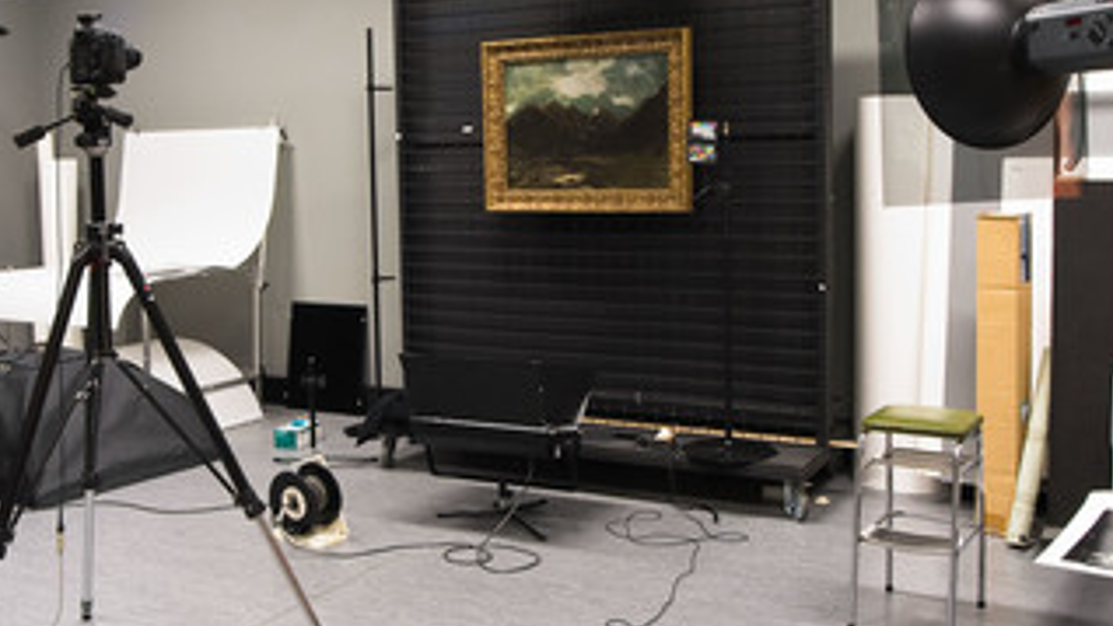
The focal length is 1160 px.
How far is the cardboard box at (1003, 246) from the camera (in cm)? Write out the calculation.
Edge pixels: (1003, 213), (1003, 288)
True size ≈ 25.4 cm
Size in pixels = 288 − 213 = 75 px
Depth = focal length × true size ÷ size in pixels = 1160 × 25.4 ÷ 75 = 392.9 cm
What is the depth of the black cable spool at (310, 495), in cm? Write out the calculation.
Edge pixels: (308, 461), (308, 538)
True size ≈ 25.1 cm
Size in pixels = 538 − 461 = 77 px
Depth = focal length × true size ÷ size in pixels = 1160 × 25.1 ÷ 77 = 378.1 cm
